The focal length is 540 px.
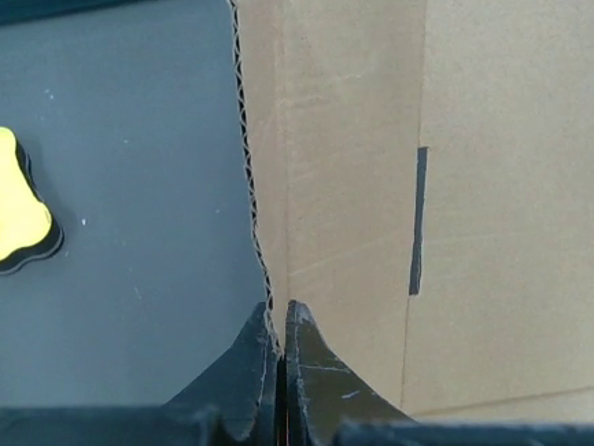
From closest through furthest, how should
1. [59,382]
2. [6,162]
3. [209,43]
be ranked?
[59,382] < [6,162] < [209,43]

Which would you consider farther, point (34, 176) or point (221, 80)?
point (221, 80)

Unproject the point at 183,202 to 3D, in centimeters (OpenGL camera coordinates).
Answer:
(-5.9, 1.1, -27.7)

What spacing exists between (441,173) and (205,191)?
5.15 inches

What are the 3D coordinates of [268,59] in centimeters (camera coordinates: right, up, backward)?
(-0.8, 4.3, -14.3)

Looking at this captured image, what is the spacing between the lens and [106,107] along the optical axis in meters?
0.30

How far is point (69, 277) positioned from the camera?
9.96 inches

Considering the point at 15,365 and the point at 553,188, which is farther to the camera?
the point at 15,365

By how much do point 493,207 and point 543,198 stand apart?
0.81 inches

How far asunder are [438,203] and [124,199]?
16.0 centimetres

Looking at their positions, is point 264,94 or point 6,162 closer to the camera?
point 264,94

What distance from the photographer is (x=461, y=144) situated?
19.5cm

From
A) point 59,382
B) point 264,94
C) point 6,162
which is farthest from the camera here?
point 6,162

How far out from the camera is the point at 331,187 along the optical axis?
0.17 m

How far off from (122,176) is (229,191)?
57 millimetres

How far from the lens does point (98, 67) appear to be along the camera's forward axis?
31.2cm

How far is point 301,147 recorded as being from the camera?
16.2cm

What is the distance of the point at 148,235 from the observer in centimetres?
26.7

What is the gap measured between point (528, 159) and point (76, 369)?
0.21 metres

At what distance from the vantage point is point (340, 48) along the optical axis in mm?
162

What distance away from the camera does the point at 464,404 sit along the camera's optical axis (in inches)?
9.01

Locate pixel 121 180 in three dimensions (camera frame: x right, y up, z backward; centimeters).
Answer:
(-9.2, 2.2, -28.0)

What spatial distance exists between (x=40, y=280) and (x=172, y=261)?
2.48 inches
